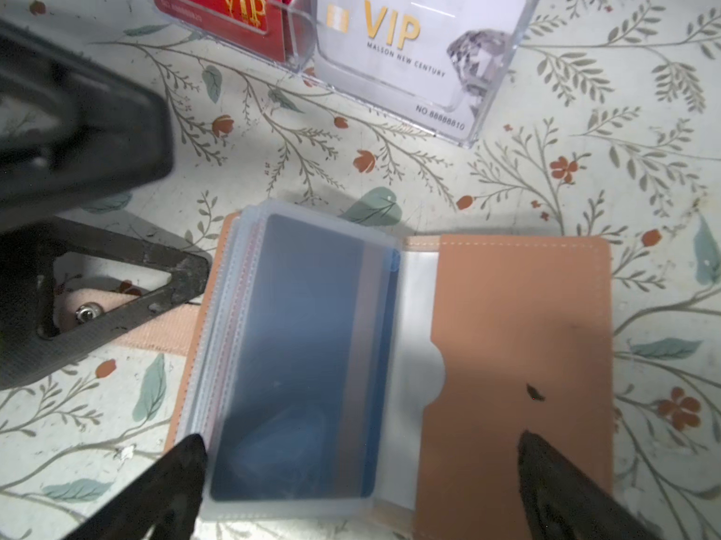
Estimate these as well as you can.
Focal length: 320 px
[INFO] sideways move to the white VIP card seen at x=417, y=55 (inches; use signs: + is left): -1.0
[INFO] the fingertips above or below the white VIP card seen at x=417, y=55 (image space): below
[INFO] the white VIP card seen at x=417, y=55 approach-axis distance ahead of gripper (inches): 4.0
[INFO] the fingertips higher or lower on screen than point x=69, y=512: higher
